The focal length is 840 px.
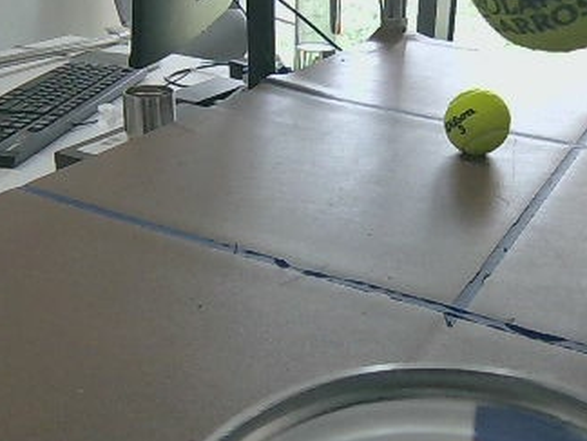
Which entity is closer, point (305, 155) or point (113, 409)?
point (113, 409)

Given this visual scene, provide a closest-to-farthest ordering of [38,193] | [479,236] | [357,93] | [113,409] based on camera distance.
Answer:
[113,409], [479,236], [38,193], [357,93]

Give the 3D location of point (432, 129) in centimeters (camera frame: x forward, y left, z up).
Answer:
(92.9, -15.5, 10.1)

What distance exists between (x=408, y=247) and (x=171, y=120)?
393 millimetres

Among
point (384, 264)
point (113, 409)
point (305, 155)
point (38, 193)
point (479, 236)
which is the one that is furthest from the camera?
point (305, 155)

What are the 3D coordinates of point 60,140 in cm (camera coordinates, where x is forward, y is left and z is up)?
(113.8, 30.7, 10.6)

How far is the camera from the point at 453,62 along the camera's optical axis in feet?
3.966

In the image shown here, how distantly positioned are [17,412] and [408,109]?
64.4cm

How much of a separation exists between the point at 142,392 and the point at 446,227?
31.2 centimetres

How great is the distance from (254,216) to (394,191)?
0.454 feet

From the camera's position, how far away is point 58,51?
156.0 centimetres

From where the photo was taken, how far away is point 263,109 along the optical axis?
3.213 ft

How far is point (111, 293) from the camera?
589 millimetres

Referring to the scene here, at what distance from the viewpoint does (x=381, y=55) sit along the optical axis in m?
1.238

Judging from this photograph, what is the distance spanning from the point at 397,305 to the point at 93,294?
0.684 feet

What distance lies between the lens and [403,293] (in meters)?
0.595

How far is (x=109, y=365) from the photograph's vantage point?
1.676 feet

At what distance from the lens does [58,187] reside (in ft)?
2.470

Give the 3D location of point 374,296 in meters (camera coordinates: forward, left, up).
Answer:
(0.591, -0.057, -0.054)

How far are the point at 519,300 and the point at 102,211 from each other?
0.347m

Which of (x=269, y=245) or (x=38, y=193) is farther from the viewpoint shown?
(x=38, y=193)

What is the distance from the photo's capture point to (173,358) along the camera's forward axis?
0.519 metres

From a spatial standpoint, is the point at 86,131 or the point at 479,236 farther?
the point at 86,131
